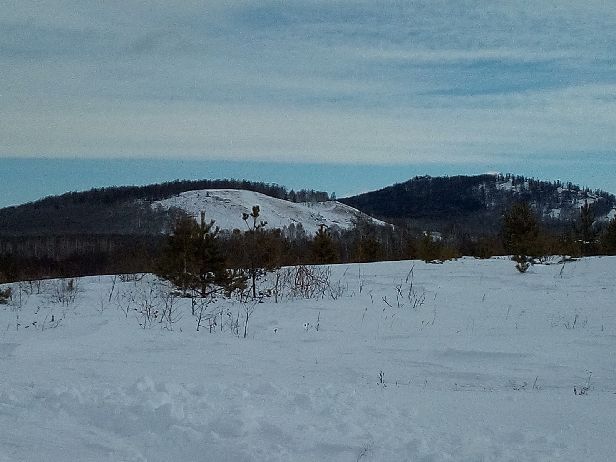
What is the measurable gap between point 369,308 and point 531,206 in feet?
61.5

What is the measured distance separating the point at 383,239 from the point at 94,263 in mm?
37396

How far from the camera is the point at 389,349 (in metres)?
5.90

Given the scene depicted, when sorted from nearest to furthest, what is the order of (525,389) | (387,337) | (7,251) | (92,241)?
1. (525,389)
2. (387,337)
3. (7,251)
4. (92,241)

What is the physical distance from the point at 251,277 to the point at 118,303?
390cm

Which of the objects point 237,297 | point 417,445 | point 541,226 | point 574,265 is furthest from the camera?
point 541,226

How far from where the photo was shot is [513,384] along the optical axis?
15.3ft

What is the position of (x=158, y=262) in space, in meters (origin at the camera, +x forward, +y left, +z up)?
(13.23, 3.87, -0.82)

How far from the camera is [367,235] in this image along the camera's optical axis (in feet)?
139

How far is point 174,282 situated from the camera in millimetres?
12484

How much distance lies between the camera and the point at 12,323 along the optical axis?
7379mm

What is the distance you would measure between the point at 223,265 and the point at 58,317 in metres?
4.99

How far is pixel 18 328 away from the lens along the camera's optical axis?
705 cm

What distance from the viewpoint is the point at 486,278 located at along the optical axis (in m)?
13.6

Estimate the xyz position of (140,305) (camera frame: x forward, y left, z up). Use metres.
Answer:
(9.01, 2.94, -1.30)

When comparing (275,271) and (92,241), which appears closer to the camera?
(275,271)

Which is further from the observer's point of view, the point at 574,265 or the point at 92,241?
the point at 92,241

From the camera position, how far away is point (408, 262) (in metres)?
21.2

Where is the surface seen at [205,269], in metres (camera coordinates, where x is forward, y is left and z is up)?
(12.54, 2.51, -0.94)

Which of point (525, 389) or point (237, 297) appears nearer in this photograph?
point (525, 389)

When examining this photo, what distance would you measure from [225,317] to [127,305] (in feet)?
8.79

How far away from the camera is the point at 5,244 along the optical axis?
72.9 metres

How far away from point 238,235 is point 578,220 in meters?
33.9
